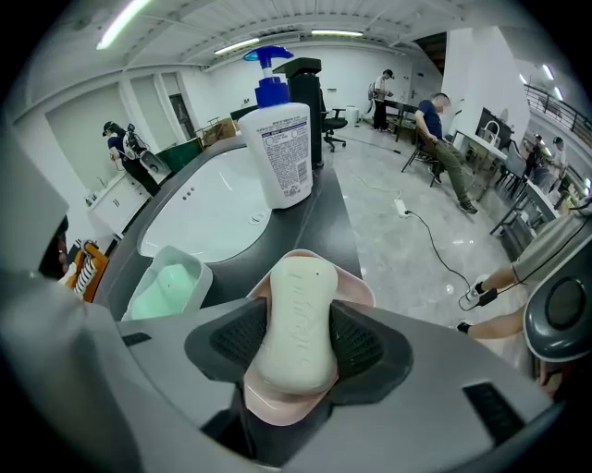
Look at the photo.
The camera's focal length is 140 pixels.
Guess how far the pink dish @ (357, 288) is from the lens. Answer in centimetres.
about 11.3 cm
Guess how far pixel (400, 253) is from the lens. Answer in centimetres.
about 91.3 cm
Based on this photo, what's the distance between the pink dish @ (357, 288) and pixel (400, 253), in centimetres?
about 107.7 cm
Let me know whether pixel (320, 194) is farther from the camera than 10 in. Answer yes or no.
no
